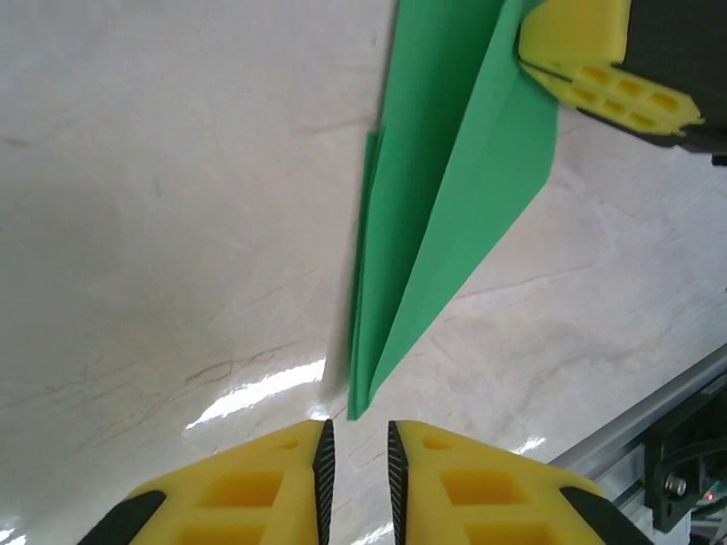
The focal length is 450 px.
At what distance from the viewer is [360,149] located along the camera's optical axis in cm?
14.2

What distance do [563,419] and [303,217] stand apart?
175 mm

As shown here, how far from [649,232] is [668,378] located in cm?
10.3

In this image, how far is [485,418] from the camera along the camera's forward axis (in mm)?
188

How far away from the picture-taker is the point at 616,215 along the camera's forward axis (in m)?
0.23

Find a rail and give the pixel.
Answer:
[648, 419]

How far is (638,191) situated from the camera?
0.25m

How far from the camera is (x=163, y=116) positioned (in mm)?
110

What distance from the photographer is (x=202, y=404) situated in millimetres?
120

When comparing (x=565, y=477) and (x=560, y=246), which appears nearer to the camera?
(x=565, y=477)

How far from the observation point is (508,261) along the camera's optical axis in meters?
0.19

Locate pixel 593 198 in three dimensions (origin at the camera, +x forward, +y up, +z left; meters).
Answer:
(0.221, 0.038, -0.118)

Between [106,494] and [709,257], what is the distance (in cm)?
37.6

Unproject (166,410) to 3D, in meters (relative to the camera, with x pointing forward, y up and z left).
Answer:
(0.115, -0.036, 0.050)

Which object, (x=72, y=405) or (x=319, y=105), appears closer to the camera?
(x=72, y=405)

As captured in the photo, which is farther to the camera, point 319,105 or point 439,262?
point 439,262

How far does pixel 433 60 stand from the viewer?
15.5cm

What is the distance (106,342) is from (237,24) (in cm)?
8.9
